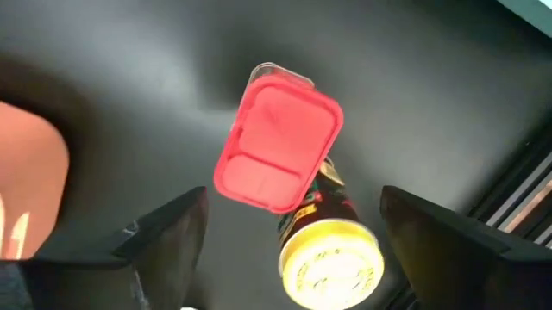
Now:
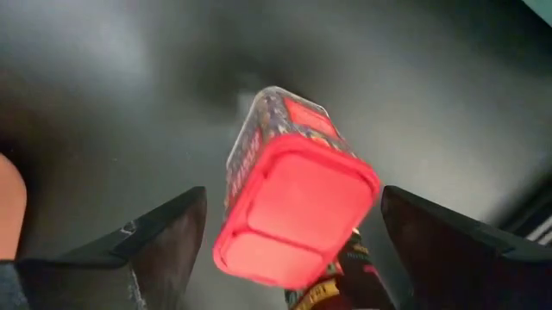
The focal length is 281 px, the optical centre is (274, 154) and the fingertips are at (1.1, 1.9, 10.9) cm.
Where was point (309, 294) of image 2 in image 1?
[293, 217]
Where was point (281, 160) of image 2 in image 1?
[262, 92]
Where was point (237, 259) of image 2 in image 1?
[232, 181]
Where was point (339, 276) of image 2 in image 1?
[318, 202]
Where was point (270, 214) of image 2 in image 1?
[256, 138]
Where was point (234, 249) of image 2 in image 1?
[229, 170]
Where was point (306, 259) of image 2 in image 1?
[286, 180]
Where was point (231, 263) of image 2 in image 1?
[228, 185]
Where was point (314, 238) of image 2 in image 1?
[291, 159]
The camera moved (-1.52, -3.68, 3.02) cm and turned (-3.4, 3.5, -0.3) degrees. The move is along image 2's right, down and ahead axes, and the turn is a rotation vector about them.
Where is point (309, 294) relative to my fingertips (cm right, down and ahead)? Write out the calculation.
Match in image 1: (293, 217)
Lens distortion: small
Corrected for the turn = (293, 217) rotated by (3.4, -3.5, 0.3) degrees = (275, 200)
Shift in y = 200 - 294 = -94 px
Pixels from centre = 200 - 154 = 46 px
Depth = (focal length · move down - pixels from centre · move ahead) / shift = (281 · (-3.68) - 46 · 3.02) / (-94) = (-1034.08 - 138.92) / (-94) = -1173 / (-94) = 12.5 cm
Right of the camera = (x - centre x) · depth / focal length = (309 - 274) · 12.5 / 281 = 1.6 cm
Down from the camera = (y - centre y) · depth / focal length = (294 - 154) · 12.5 / 281 = 6.2 cm
From the fingertips = (right, down, depth) - fingertips = (1.6, 6.2, 12.5) - (1.1, 1.9, 10.9) = (0.5, 4.3, 1.6) cm
Between the fingers? no
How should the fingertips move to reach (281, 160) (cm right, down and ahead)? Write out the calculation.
Match in image 1: (262, 92)
Lens distortion: small
Corrected for the turn = (262, 92) rotated by (3.4, -3.5, 0.3) degrees = (245, 74)
Shift in y = 74 - 160 = -86 px
Pixels from centre = 74 - 154 = -80 px
Depth = (focal length · move down - pixels from centre · move ahead) / shift = (281 · (-3.68) - (-80) · 3.02) / (-86) = (-1034.08 - (-241.6)) / (-86) = -792.48 / (-86) = 9.2 cm
Right of the camera = (x - centre x) · depth / focal length = (281 - 274) · 9.2 / 281 = 0.2 cm
Down from the camera = (y - centre y) · depth / focal length = (160 - 154) · 9.2 / 281 = 0.2 cm
From the fingertips = (right, down, depth) - fingertips = (0.2, 0.2, 9.2) - (1.1, 1.9, 10.9) = (-0.9, -1.7, -1.7) cm
Between the fingers? no
